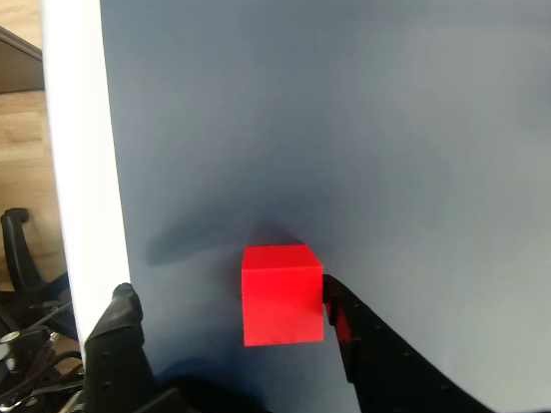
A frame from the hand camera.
Depth-wise, of pixel x=534, y=313 and pixel x=107, y=25, the nearer is pixel x=107, y=25.
The distance from pixel x=533, y=267 to pixel x=534, y=313 is 0.03 meters.
In this image, the depth of pixel x=143, y=284 is roughly 0.19 meters.
Pixel x=97, y=108 appears at a camera distance of 0.17 meters.
Pixel x=229, y=362 appears at a camera distance of 0.20 meters.
From the viewpoint of this photo, pixel x=205, y=370 is 0.20 meters away.
